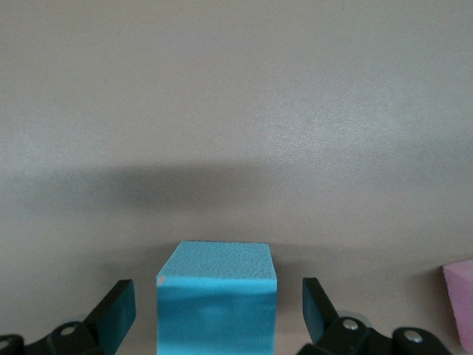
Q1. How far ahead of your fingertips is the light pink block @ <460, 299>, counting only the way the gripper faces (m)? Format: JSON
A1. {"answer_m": 0.009}

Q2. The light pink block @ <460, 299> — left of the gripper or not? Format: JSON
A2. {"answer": false}

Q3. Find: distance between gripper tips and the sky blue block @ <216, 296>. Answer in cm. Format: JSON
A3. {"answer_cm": 2.8}

